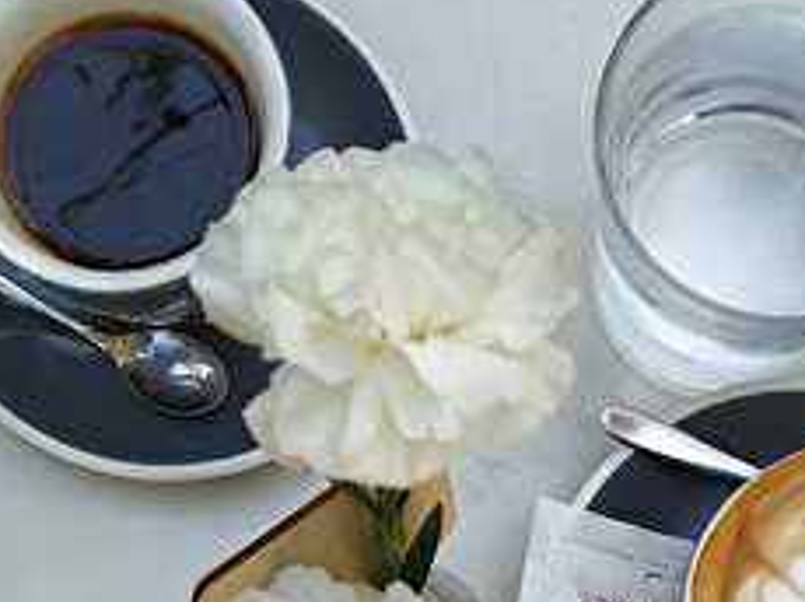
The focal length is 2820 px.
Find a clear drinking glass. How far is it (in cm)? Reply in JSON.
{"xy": [771, 159], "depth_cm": 76.8}
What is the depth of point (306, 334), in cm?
55.1
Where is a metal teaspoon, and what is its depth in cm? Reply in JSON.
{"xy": [131, 351], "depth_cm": 72.7}
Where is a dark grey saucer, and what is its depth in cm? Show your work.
Position in the image: (75, 372)
Edge pixels: (8, 425), (358, 50)
Size in the image = √((358 − 8)² + (425 − 50)²) = 513 px
Actual size ≈ 13.5 cm
Depth = focal length × actual size ÷ size in the image = 2820 × 13.5 ÷ 513 = 74.2 cm
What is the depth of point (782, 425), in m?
0.750
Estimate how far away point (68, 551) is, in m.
0.766
